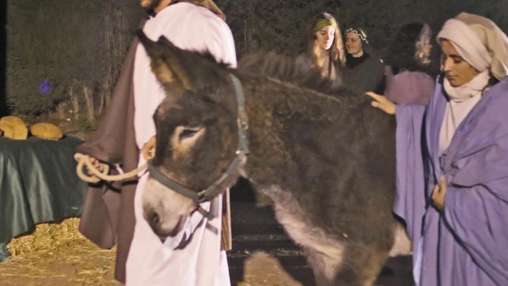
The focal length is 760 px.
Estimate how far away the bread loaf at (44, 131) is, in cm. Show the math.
Edges: (29, 129), (63, 133)
True span ≈ 34.7 cm
Span in pixels = √((63 - 29)² + (133 - 129)²) = 34 px
Depth = focal length × true span / span in pixels = 760 × 34.7 / 34 = 775.6 cm
